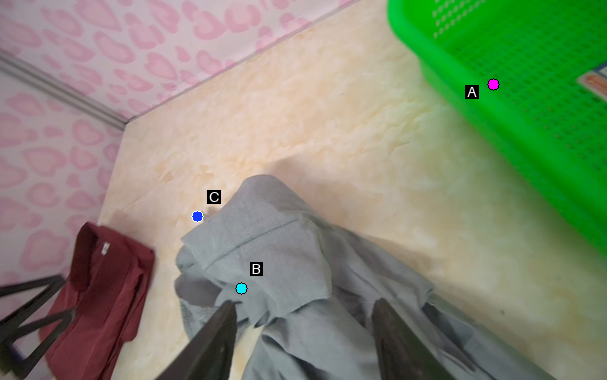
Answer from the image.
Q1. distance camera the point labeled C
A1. about 15.3 inches

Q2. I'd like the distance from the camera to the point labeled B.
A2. about 9.2 inches

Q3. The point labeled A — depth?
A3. about 9.3 inches

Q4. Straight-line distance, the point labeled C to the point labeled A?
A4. about 18.1 inches

